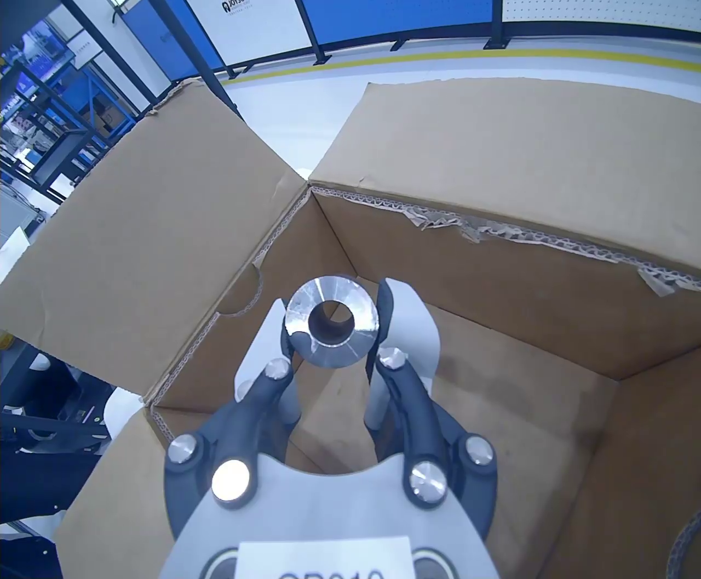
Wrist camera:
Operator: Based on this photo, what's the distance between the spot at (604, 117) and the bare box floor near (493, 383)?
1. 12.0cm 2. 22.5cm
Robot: 2. 22.5cm
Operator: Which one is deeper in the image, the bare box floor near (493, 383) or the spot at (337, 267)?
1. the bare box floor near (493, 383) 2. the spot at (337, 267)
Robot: 2. the spot at (337, 267)
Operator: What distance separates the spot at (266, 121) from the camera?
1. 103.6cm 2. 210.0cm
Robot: 2. 210.0cm
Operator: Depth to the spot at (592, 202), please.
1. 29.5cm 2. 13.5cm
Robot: 2. 13.5cm
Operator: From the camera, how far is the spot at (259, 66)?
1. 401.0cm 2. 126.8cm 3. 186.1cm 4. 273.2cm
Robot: 4. 273.2cm
